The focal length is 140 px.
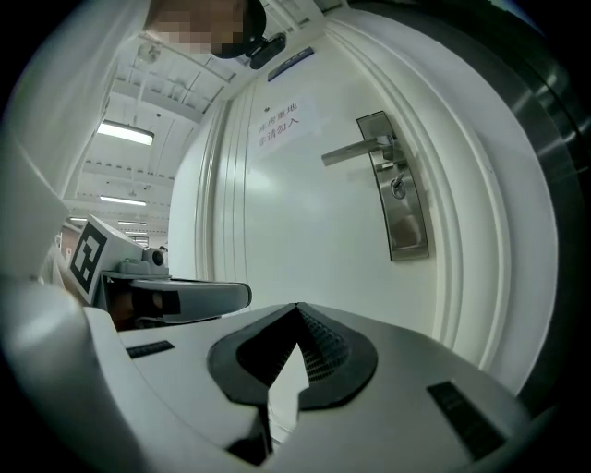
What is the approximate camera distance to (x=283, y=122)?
16.11 inches

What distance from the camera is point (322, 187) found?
0.316 meters

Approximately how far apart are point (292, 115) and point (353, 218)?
0.411 m

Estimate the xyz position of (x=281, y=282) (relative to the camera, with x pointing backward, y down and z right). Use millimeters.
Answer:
(-370, 128, -46)

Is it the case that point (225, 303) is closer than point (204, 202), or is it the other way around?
point (225, 303)

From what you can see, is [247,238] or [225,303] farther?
[247,238]

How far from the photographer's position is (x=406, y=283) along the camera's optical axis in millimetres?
206

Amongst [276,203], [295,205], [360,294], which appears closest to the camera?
[360,294]

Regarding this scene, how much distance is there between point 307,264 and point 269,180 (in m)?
0.289

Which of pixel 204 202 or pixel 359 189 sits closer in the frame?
pixel 359 189

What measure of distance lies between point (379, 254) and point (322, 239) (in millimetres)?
122

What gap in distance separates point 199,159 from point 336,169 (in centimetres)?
107.6

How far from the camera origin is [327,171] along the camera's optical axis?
311 mm

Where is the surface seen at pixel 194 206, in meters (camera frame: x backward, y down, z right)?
(-0.748, -0.185, -0.653)

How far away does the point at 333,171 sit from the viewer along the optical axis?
302 mm

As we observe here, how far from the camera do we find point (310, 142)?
1.118 feet

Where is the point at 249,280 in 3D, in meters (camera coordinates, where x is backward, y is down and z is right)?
(-0.449, 0.152, -0.165)

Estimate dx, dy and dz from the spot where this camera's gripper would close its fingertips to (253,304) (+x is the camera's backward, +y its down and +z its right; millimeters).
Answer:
(-327, 180, -145)

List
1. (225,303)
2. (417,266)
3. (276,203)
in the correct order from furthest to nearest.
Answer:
(276,203)
(417,266)
(225,303)

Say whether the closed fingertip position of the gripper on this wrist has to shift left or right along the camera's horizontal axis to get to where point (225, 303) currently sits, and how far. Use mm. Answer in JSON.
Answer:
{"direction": "left", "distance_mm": 55}

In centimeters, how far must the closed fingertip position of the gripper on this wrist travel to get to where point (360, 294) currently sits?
20.8

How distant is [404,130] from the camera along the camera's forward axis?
0.203 m

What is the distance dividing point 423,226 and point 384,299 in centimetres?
15.0

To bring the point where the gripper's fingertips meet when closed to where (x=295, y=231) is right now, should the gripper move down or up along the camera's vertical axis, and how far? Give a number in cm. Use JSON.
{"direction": "up", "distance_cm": 6.4}

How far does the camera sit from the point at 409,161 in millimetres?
206

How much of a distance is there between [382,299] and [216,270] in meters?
0.665

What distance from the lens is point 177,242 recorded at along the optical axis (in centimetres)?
101.6
